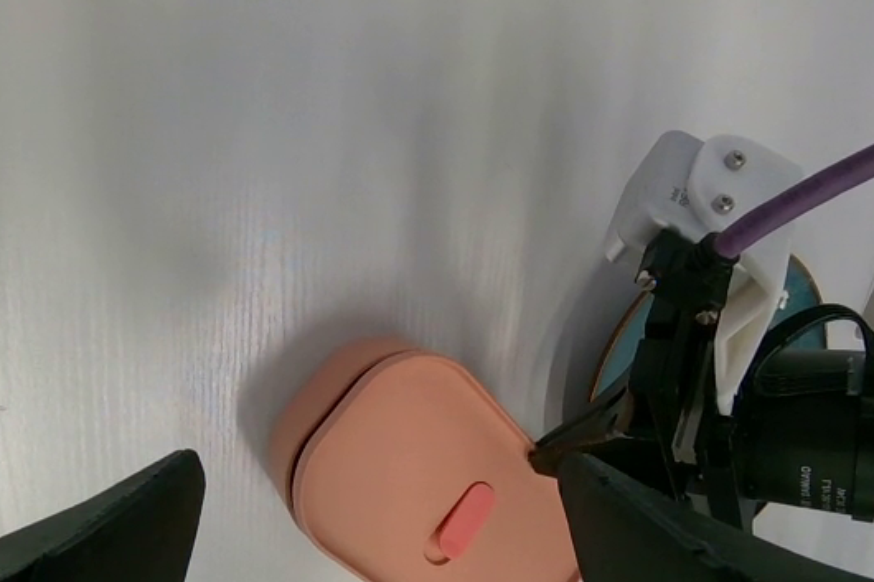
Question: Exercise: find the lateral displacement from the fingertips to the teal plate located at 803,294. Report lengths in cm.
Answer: right 26.7

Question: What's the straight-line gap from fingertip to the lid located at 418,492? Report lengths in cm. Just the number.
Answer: 15.4

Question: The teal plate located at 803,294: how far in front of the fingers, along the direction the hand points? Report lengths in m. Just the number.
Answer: 0.232

